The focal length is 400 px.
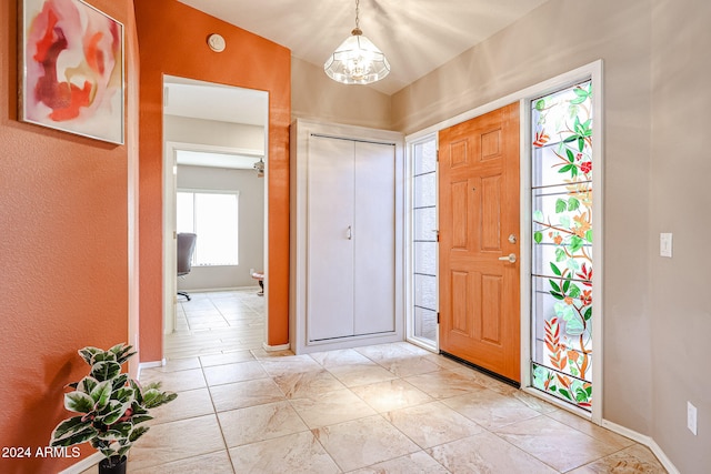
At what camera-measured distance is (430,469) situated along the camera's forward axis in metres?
1.84

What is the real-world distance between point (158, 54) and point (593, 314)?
143 inches

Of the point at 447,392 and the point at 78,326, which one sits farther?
the point at 447,392

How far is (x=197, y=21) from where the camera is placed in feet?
11.0

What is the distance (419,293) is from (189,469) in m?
2.60

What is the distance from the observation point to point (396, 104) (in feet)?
14.0

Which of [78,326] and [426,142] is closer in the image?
[78,326]

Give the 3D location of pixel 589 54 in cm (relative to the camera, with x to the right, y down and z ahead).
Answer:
(133, -104, 230)

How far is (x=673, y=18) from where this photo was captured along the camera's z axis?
184 centimetres

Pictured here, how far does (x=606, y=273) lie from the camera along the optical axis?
2.21 metres

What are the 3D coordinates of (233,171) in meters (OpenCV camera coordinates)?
(-2.40, -1.29, 7.94)

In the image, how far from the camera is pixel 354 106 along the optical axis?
13.6 feet

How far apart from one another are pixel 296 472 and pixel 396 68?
3.36 m

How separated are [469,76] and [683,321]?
227 centimetres

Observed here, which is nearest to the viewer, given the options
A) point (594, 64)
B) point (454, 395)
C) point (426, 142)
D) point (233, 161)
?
point (594, 64)

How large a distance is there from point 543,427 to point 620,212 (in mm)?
1244

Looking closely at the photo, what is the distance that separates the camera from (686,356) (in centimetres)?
172

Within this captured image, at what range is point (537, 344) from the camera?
8.93ft

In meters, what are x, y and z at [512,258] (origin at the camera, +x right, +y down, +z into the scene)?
(1.09, 0.15, 2.79)

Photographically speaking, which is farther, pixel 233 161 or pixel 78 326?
pixel 233 161

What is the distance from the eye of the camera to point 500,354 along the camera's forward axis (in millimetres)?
2916

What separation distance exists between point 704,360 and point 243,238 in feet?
24.3

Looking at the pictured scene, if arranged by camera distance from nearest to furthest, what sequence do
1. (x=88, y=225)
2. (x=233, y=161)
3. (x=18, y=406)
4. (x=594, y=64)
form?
(x=18, y=406) < (x=88, y=225) < (x=594, y=64) < (x=233, y=161)
